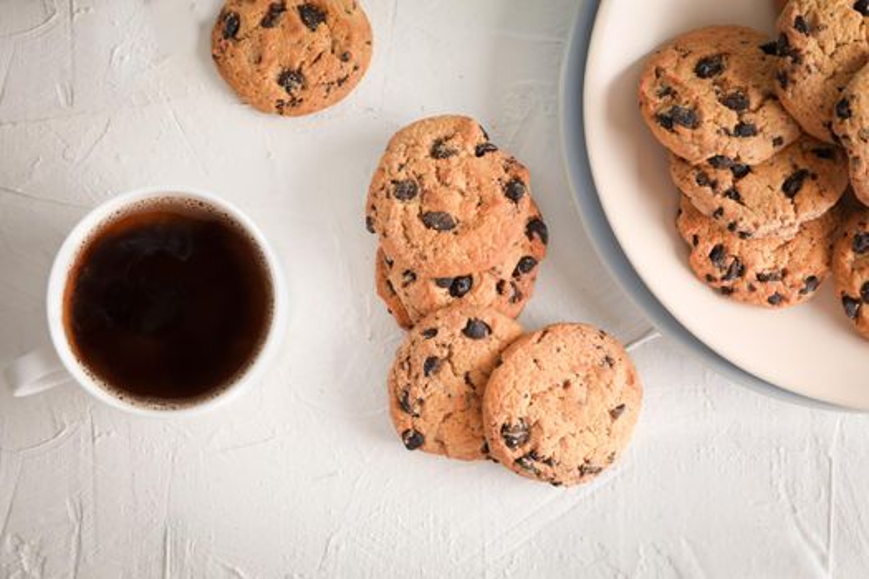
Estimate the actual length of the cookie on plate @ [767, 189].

61 mm, roughly.

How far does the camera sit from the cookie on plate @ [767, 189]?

Somewhere near 589 mm.

